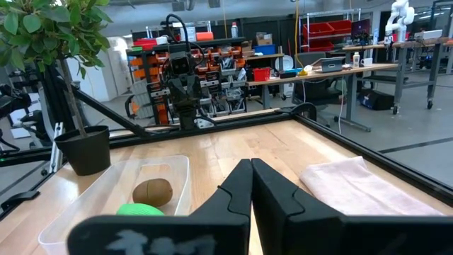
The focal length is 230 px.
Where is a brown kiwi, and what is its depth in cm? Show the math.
Pixel: (153, 192)
Opposite edges: (133, 192), (172, 192)
Apparent size = 172 − 133 = 39 px
Actual size ≈ 6.2 cm
Depth = focal length × actual size ÷ apparent size = 230 × 6.2 ÷ 39 = 36.6 cm
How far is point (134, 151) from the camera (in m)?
0.668
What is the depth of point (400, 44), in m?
2.871
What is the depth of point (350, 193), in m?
0.365
